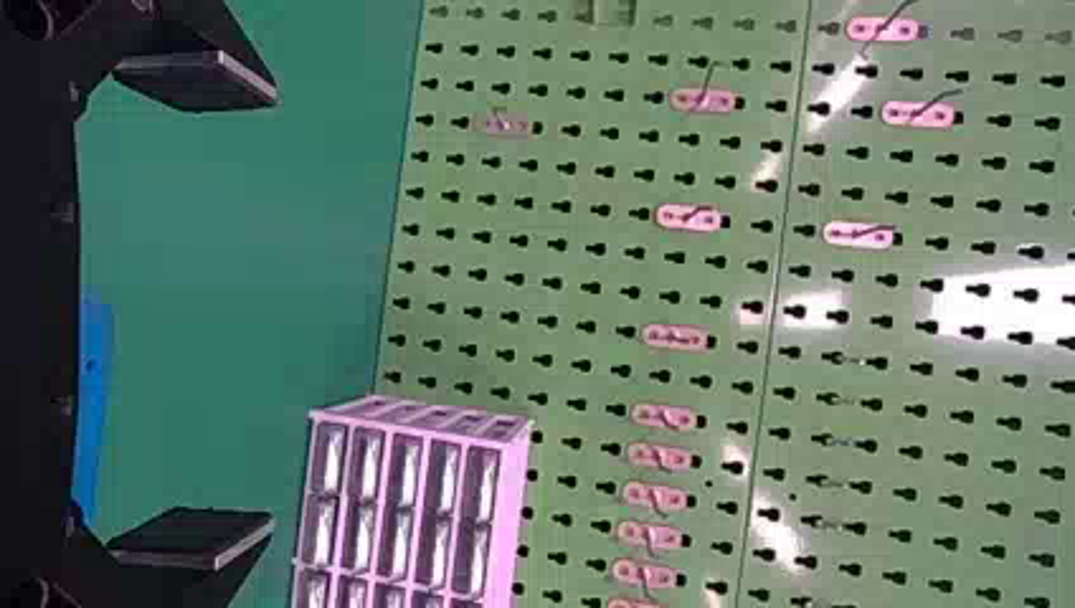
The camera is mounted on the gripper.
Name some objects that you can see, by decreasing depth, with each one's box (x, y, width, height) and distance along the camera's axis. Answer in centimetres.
- pink pegboard hook: [477, 109, 55, 30], 72.1 cm
- pink pegboard hook: [669, 89, 69, 25], 69.0 cm
- pink pegboard hook: [631, 403, 71, 28], 68.7 cm
- pink pegboard hook: [626, 443, 69, 28], 68.6 cm
- pink pegboard hook: [644, 324, 66, 28], 68.6 cm
- pink pegboard hook: [611, 557, 68, 33], 68.4 cm
- pink pegboard hook: [657, 203, 66, 30], 68.1 cm
- pink pegboard hook: [616, 522, 69, 33], 68.0 cm
- pink pegboard hook: [624, 481, 66, 33], 68.0 cm
- green metal pegboard: [378, 0, 697, 608], 66.6 cm
- pink pegboard hook: [847, 18, 81, 25], 65.8 cm
- pink pegboard hook: [824, 220, 71, 31], 64.9 cm
- pink pegboard hook: [882, 101, 74, 28], 64.3 cm
- pink storage rack: [292, 395, 240, 213], 56.4 cm
- blue plastic part: [74, 299, 40, 225], 22.4 cm

